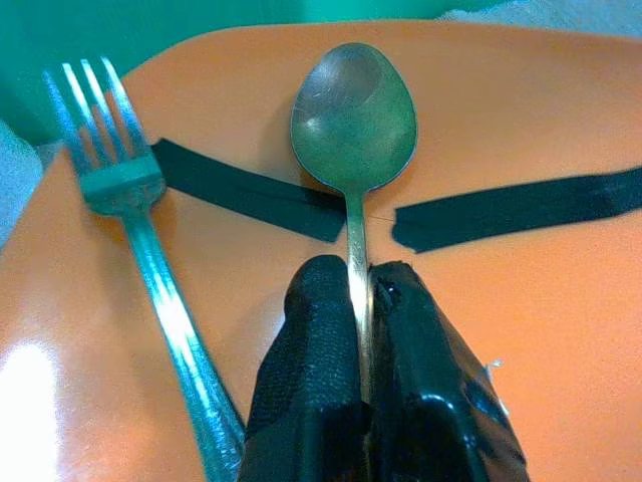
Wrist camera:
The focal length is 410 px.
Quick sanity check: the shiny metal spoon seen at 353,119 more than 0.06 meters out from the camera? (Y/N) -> Y
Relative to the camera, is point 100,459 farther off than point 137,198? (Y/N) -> N
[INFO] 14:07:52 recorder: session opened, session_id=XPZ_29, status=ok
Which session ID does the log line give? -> The session ID in the log line is XPZ_29.
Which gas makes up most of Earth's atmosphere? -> Nitrogen gas
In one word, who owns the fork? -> Unknown
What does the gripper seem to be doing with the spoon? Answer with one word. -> Grasping
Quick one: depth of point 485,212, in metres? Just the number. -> 0.12
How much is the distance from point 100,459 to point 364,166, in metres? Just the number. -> 0.10
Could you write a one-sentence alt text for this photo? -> A metal fork and spoon are seen against an orange surface with dark strips of tape.
